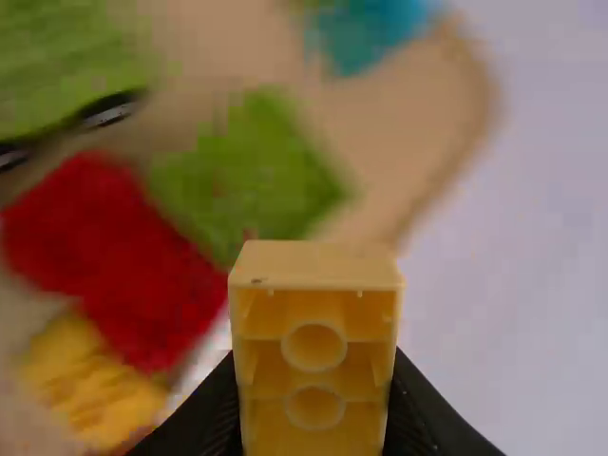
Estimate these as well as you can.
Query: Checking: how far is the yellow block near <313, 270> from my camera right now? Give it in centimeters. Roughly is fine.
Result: 7 centimeters
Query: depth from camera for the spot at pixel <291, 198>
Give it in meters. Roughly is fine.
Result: 0.17 meters
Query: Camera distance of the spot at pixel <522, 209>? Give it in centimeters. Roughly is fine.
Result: 24 centimeters
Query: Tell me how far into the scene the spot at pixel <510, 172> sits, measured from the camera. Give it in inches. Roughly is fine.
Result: 9 inches
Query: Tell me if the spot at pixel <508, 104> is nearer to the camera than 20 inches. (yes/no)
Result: Yes
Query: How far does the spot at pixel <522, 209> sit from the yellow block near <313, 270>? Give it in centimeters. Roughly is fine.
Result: 22 centimeters
